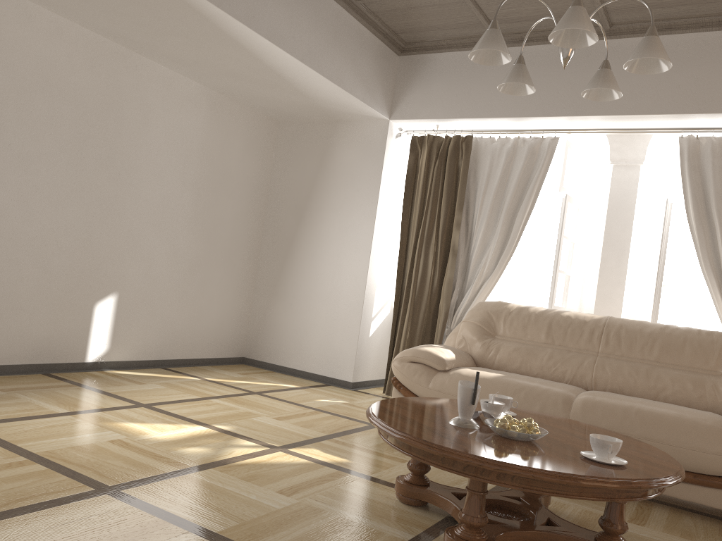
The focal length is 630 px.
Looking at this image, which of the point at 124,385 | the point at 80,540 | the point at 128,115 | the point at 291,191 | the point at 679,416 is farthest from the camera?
the point at 291,191

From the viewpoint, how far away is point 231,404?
3.98 m

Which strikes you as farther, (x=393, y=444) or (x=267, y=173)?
(x=267, y=173)

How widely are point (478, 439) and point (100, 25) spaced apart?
11.7 ft

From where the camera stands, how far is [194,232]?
5154 mm

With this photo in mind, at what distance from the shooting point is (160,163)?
15.7 ft

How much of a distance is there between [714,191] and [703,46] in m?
0.96

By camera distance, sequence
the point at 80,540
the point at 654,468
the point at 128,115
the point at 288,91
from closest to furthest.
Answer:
the point at 80,540
the point at 654,468
the point at 128,115
the point at 288,91

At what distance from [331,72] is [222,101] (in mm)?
1219

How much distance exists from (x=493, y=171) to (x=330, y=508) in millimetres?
3316

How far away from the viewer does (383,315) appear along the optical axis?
5.58 metres

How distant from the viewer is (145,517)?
2.06 m

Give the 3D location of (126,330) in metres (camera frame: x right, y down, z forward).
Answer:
(-1.76, 0.45, 4.68)

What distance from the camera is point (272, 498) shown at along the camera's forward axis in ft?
7.89

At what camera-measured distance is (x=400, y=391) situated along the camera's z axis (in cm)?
371

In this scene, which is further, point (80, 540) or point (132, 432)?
point (132, 432)

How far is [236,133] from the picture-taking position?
5.45 metres

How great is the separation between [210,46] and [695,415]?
11.8ft

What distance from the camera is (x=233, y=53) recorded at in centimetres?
422

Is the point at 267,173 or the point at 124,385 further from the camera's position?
the point at 267,173

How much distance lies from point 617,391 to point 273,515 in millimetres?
2238

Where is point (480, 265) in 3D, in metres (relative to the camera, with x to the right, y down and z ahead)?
(0.96, -0.04, 5.01)

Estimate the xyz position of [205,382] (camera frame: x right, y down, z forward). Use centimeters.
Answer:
(-115, 83, 464)
